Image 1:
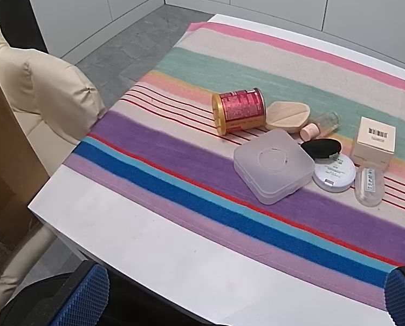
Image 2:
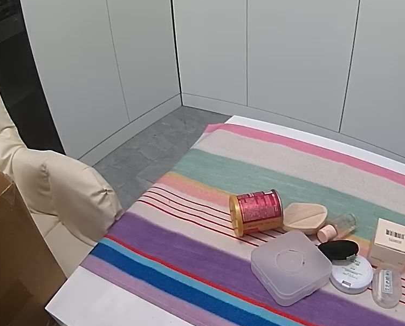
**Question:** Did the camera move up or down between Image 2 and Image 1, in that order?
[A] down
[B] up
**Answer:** [A] down

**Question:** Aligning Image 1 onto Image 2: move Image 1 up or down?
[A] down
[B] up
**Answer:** [A] down

